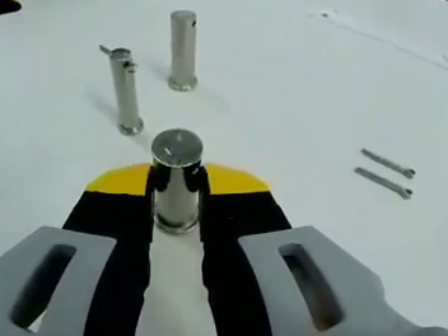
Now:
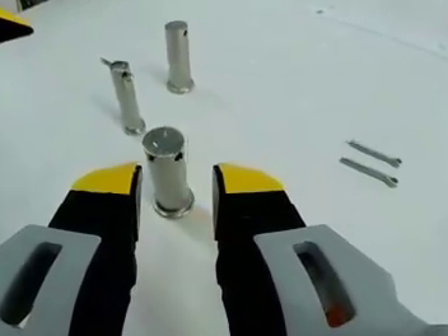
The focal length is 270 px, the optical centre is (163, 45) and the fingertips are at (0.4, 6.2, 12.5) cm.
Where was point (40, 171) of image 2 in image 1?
[25, 167]
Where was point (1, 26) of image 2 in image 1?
out of view
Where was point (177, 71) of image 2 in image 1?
[180, 67]
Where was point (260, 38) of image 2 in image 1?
[265, 37]
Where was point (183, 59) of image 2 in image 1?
[189, 53]
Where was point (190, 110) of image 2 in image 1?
[193, 109]
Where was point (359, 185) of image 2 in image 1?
[373, 196]
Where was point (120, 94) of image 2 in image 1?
[118, 87]
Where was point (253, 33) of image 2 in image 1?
[259, 32]
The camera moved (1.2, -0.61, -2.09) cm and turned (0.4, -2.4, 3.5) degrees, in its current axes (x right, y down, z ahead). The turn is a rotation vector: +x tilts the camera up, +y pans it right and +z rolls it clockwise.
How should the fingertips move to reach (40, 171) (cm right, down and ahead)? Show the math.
Same point in image 1: (25, 167)
Lens distortion: too large to triangulate
Depth ~ 17.7 cm
Right of the camera ~ -9.6 cm
Down from the camera ~ 9.7 cm
From the fingertips = (right, down, depth) - fingertips = (-9.6, 9.7, 17.7) - (0.4, 6.2, 12.5) = (-10.0, 3.5, 5.2) cm
Between the fingers? no
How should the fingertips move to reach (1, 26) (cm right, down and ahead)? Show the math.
Same point in image 1: out of view, so can't triangulate
Depth ~ 18.4 cm
Right of the camera ~ -12.7 cm
Down from the camera ~ -1.5 cm
From the fingertips = (right, down, depth) - fingertips = (-12.7, -1.5, 18.4) - (0.4, 6.2, 12.5) = (-13.1, -7.7, 5.9) cm
Between the fingers? no
